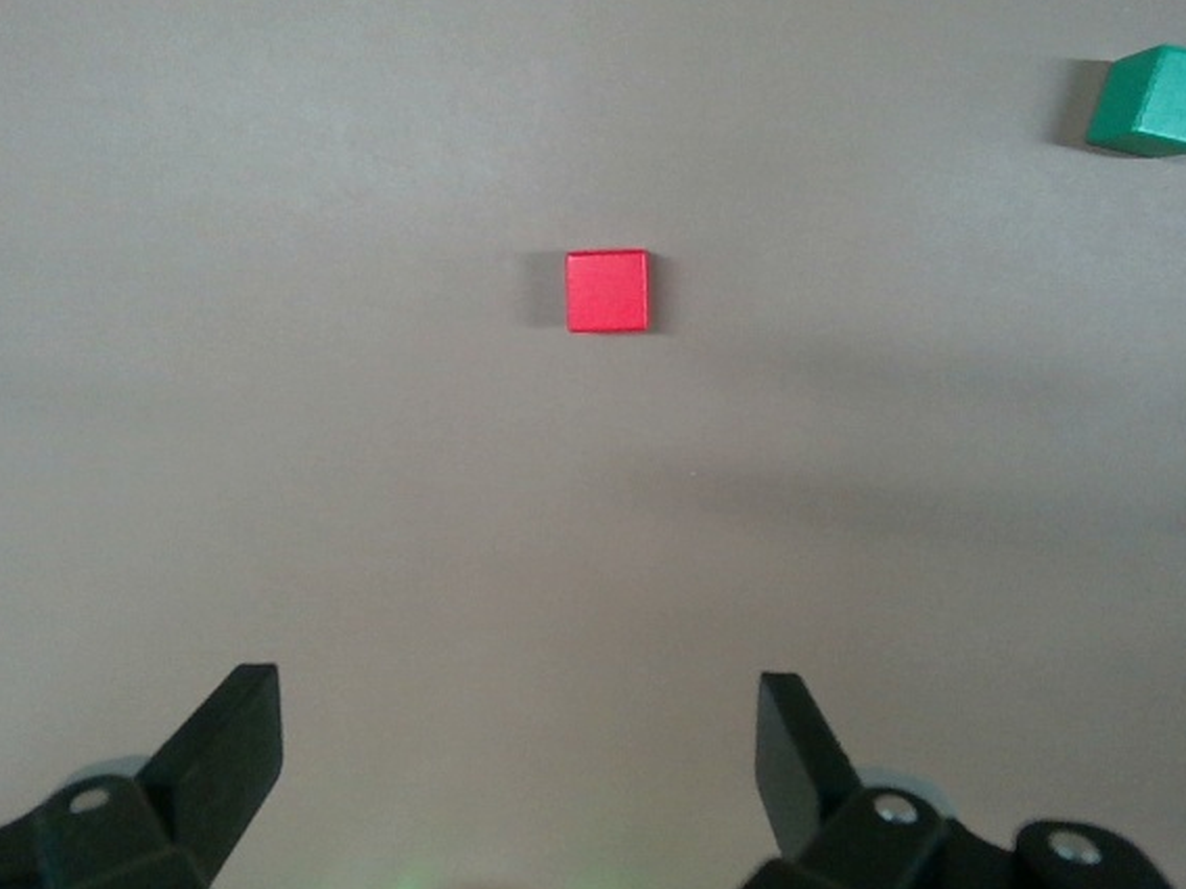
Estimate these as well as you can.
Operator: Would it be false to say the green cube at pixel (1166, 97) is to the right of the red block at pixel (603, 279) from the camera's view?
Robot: no
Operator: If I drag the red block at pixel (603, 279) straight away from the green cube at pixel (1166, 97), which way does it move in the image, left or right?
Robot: left
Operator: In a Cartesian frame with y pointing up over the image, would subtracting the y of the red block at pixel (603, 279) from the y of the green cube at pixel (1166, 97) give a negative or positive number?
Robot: positive
